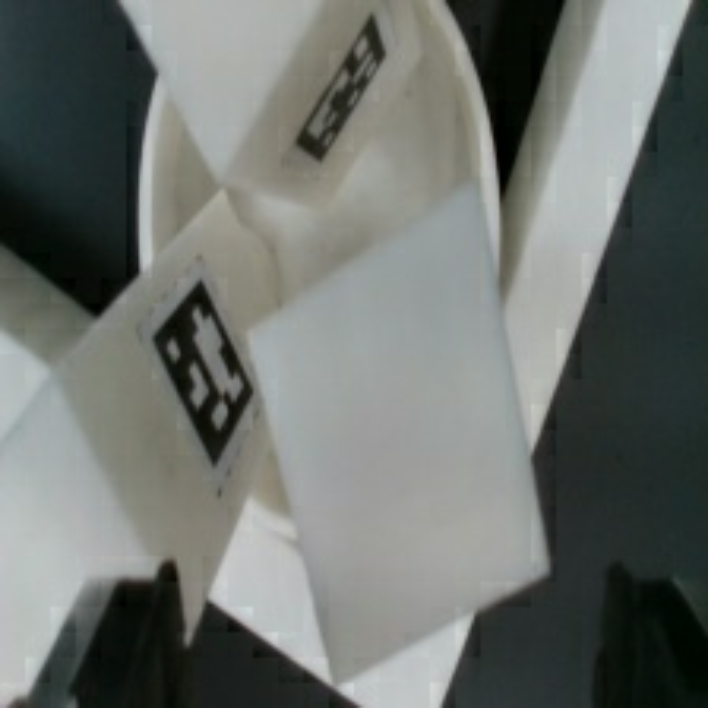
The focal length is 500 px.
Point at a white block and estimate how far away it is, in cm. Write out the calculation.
Location: (393, 402)
Edge pixels: (282, 463), (516, 406)
Size in the image = sqrt((516 - 282)**2 + (463 - 406)**2) = 241 px
Physical size ~ 3.4 cm
Depth = focal length * physical size / size in the image = 500 * 3.4 / 241 = 7.1 cm
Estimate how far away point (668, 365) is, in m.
0.179
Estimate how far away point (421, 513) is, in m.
0.073
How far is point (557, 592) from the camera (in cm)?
19.3
